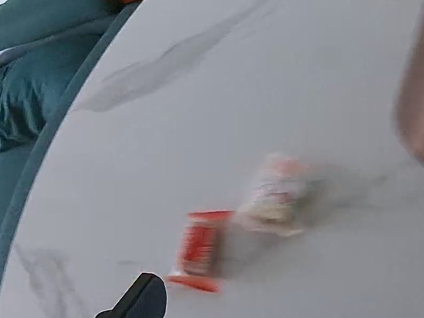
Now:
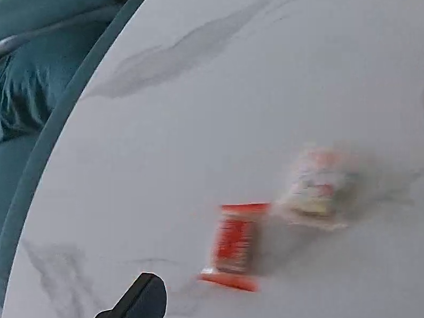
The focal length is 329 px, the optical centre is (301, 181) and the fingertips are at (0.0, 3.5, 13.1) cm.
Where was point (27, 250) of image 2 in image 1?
[19, 254]
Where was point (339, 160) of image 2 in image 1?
[302, 168]
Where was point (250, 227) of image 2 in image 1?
[214, 233]
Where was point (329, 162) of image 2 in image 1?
[292, 171]
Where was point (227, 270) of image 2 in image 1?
[192, 272]
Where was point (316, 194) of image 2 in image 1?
[277, 201]
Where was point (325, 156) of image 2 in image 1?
[288, 165]
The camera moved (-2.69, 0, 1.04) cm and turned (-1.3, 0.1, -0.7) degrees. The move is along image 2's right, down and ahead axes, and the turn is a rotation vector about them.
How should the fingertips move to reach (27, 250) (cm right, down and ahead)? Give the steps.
Same point in image 1: (19, 254)
Lens distortion: too large to triangulate
Depth ~ 20.6 cm
Right of the camera ~ -23.7 cm
Down from the camera ~ 6.0 cm
Offset = (right, down, depth) - fingertips = (-23.7, 6.0, 20.6) - (0.0, 3.5, 13.1) = (-23.7, 2.5, 7.5) cm
Would the fingertips close on that exact spot? no
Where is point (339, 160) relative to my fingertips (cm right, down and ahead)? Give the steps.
Same point in image 1: (302, 168)
Lens distortion: small
Without the rotation = (302, 168) rotated by (1.3, -0.1, 0.7) degrees = (302, 161)
Parallax in x = 302 - 339 = -37 px
Pixels from centre = 302 - 301 = 1 px
Depth = (focal length * move right - pixels from centre * move ahead) / parallax = (329 * (-2.69) - 1 * 1.04) / (-37) = (-885.01 - 1.04) / (-37) = -886.05 / (-37) = 23.9 cm
Right of the camera = (x - centre x) * depth / focal length = (339 - 301) * 23.9 / 329 = 2.8 cm
Down from the camera = (y - centre y) * depth / focal length = (160 - 181) * 23.9 / 329 = -1.5 cm
Offset = (right, down, depth) - fingertips = (2.8, -1.5, 23.9) - (0.0, 3.5, 13.1) = (2.8, -5.0, 10.8) cm
Would the fingertips close on that exact spot? no
